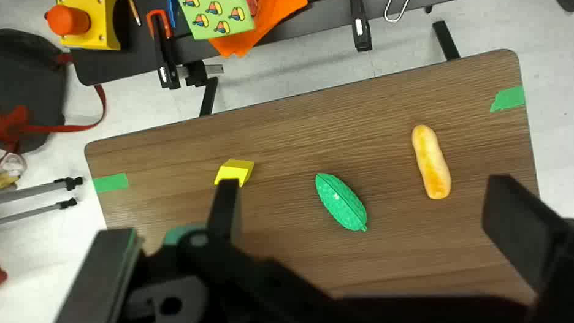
Depth of the spot at <24, 306> minus depth of the black table near <118, 62>?
[a] 1.97 m
[b] 1.13 m
[b] 1.13 m
Please determine how far apart the spot at <434, 55> and the black table near <118, 62> are.
[a] 0.89 m
[b] 1.67 m
[c] 5.88 m
[d] 3.13 m
[a] 0.89 m
Estimate how far from the lens the spot at <518, 9> is.
[a] 0.74 m
[b] 1.18 m
[c] 0.29 m
[d] 0.47 m
[b] 1.18 m
camera to the spot at <434, 55> distance pls
[a] 1.23 m
[b] 2.41 m
[a] 1.23 m
The spot at <254, 62> and the spot at <517, 142>: which one is nearer to the camera?
[a] the spot at <254, 62>
[b] the spot at <517, 142>
[b] the spot at <517, 142>
how far away is the spot at <48, 27> from the camera in this shot
[a] 0.65 m
[b] 0.98 m
[c] 1.48 m
[c] 1.48 m
Is the spot at <308, 88> more than 2 m from where the picture was taken?
[a] No
[b] Yes
[a] No
